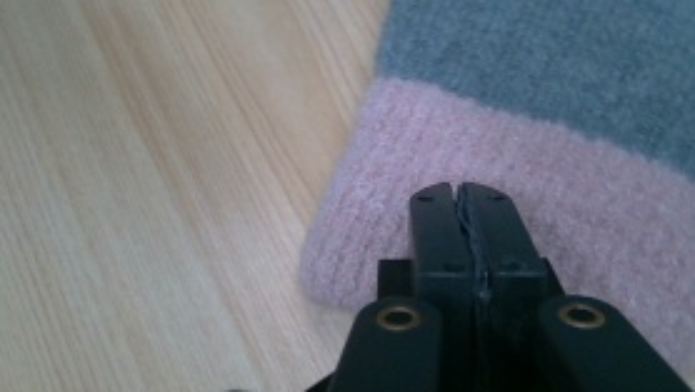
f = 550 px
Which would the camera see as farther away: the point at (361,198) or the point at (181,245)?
the point at (181,245)

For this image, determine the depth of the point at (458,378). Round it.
3 in

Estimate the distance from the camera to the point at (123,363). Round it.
6 in

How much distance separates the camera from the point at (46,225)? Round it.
6 in

